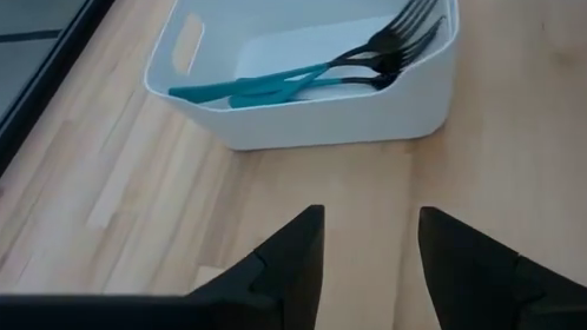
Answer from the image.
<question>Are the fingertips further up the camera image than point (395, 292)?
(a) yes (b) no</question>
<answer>(a)</answer>
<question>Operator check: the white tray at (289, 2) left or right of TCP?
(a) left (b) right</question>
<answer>(a)</answer>
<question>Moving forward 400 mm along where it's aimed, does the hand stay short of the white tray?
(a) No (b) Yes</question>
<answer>(a)</answer>
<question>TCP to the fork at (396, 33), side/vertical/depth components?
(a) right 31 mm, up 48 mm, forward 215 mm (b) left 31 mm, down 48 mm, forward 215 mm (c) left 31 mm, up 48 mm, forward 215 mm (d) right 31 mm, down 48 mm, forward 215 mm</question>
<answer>(a)</answer>
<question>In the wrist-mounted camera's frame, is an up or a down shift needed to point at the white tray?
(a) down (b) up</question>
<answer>(b)</answer>
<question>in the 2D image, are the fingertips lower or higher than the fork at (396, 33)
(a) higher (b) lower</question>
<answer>(b)</answer>
